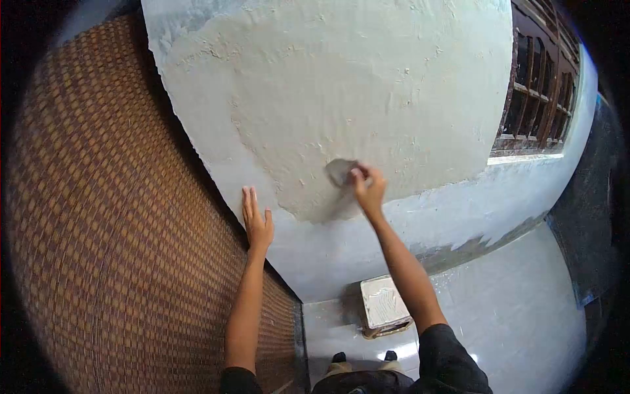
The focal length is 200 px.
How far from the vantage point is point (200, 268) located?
52.6cm

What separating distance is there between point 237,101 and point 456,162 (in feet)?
2.175

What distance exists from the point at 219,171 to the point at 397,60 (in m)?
0.510

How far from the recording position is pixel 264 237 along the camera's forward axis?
50.8 centimetres

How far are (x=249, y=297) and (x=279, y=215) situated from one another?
305 mm

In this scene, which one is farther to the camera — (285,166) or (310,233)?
(310,233)

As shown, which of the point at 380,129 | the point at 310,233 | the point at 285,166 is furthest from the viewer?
the point at 310,233

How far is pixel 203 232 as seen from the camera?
60.0 cm

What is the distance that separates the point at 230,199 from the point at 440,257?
1.308m

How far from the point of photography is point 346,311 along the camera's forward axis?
1.326m

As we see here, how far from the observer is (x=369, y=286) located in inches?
40.16

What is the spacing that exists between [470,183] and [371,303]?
0.783 m

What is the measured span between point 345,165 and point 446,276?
5.220ft

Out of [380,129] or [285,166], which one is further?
[285,166]

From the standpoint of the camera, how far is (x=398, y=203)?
0.663 m

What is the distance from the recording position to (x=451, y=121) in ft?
1.405

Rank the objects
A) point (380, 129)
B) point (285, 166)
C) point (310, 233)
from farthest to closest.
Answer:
point (310, 233)
point (285, 166)
point (380, 129)

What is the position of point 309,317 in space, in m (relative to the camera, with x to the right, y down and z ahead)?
(-0.040, 0.882, 1.366)

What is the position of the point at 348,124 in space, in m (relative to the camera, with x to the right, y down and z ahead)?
(0.078, -0.176, 0.434)

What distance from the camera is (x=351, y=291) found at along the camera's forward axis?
1262 mm

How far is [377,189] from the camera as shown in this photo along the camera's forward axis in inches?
18.71

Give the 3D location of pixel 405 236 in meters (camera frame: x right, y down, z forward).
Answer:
(0.412, 0.155, 0.838)
